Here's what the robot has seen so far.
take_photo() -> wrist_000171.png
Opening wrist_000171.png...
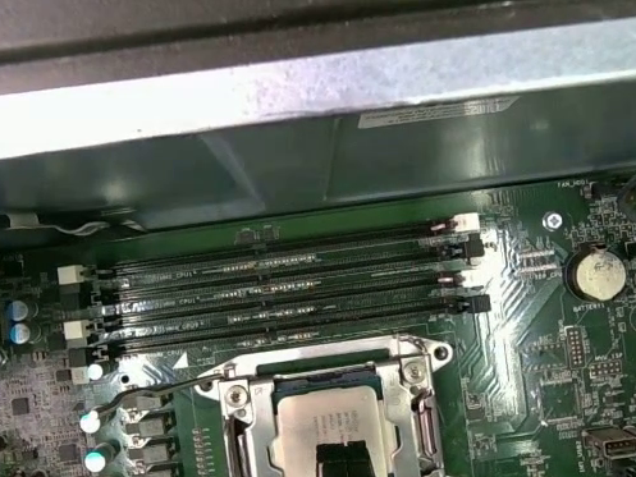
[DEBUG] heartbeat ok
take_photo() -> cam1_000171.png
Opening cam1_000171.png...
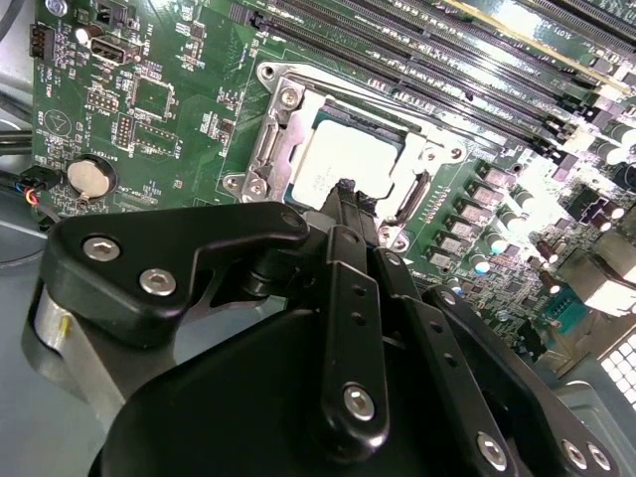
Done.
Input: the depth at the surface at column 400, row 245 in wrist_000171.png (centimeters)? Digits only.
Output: 20.1
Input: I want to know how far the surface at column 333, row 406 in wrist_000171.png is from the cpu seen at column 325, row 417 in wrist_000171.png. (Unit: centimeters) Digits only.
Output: 0.5
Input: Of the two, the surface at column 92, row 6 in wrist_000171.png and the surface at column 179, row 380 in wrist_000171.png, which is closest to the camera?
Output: surface at column 92, row 6 in wrist_000171.png
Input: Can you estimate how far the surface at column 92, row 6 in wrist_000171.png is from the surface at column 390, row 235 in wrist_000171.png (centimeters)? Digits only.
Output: 15.8
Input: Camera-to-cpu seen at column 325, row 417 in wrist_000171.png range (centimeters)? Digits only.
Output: 19.0
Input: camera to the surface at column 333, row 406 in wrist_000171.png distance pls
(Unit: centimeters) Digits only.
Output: 19.0
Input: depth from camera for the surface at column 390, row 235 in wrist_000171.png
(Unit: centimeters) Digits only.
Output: 20.1
